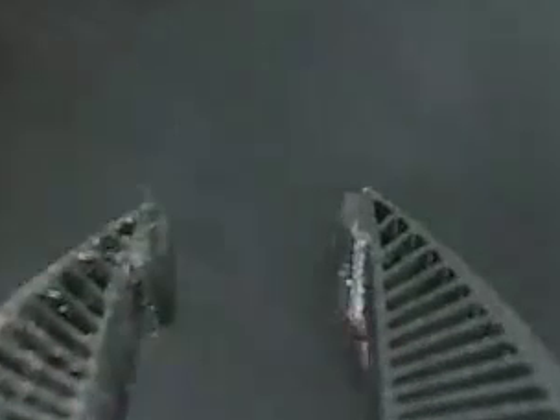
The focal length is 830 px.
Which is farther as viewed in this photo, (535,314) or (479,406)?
(535,314)

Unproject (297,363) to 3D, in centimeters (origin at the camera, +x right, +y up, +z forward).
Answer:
(0.5, -4.3, 24.3)

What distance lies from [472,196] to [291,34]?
7.6 cm

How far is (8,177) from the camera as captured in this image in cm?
22.4

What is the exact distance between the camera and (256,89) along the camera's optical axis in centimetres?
24.9

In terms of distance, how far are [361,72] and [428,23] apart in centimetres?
3.1

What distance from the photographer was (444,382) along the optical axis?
0.096 metres

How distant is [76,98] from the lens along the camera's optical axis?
0.761ft

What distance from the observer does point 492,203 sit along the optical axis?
269 millimetres

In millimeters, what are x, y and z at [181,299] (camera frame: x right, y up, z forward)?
(-27, -25, 234)

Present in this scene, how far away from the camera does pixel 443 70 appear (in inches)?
10.63

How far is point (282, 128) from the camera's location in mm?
250

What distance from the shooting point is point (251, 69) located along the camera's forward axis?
0.818ft

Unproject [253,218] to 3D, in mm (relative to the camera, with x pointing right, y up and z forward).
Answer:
(-8, -2, 243)

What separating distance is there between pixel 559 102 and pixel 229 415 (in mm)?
148

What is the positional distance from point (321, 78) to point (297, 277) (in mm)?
61

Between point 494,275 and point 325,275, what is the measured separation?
0.055 meters

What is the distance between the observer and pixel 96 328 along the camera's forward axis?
0.108 m

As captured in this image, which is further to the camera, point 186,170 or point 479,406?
point 186,170

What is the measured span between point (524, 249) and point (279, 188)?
0.269ft
